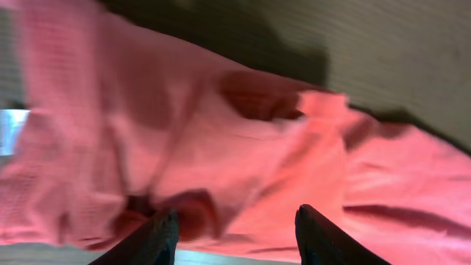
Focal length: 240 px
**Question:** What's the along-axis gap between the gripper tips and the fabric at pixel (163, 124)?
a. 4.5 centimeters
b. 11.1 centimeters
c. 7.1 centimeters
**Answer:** a

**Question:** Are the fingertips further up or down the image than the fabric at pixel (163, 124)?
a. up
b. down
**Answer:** b

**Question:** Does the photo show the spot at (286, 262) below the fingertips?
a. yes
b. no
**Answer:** a

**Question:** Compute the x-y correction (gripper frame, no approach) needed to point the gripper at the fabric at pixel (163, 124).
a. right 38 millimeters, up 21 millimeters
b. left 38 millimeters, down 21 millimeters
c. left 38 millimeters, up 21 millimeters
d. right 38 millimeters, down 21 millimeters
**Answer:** c

